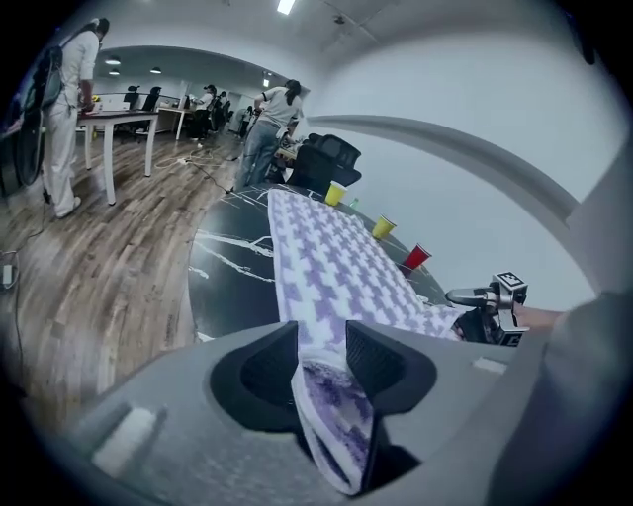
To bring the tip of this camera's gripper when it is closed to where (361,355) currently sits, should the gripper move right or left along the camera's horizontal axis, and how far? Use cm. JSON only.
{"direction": "right", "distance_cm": 2.1}

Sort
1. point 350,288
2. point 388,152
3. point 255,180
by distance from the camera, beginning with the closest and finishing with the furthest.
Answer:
point 350,288
point 388,152
point 255,180

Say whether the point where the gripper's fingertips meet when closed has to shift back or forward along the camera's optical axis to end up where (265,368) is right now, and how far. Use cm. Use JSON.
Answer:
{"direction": "back", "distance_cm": 4.3}

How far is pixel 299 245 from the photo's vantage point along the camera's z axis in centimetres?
25.3

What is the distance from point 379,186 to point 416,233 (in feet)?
1.881

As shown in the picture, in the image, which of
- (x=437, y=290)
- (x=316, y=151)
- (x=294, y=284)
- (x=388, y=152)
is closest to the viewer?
(x=294, y=284)

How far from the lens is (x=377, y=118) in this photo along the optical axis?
1160 mm

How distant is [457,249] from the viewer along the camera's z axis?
689 millimetres

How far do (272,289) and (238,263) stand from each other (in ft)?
0.183

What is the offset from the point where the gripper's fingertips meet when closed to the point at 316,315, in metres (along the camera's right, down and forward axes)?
(-0.010, 0.026, 0.058)

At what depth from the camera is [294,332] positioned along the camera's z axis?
0.322 feet

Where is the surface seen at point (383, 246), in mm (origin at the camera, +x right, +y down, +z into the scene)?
(230, -8, 503)

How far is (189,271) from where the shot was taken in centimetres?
13.6

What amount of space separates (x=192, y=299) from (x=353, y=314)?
0.634ft

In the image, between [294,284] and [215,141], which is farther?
[215,141]

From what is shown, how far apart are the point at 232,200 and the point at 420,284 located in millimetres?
580

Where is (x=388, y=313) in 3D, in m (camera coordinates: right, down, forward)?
(0.117, 0.109, 0.226)

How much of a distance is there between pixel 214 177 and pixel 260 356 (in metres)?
2.498

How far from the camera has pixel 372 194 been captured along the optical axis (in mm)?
1291

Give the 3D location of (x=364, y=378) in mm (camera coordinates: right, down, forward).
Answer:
(30, 86, 78)

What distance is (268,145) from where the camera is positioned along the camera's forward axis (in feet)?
4.428

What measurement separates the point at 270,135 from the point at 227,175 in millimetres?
1183

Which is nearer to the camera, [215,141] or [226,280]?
[226,280]

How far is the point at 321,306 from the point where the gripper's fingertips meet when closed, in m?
0.074

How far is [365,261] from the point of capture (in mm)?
325

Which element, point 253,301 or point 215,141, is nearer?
point 253,301

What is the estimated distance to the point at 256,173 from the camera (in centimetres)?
151.8
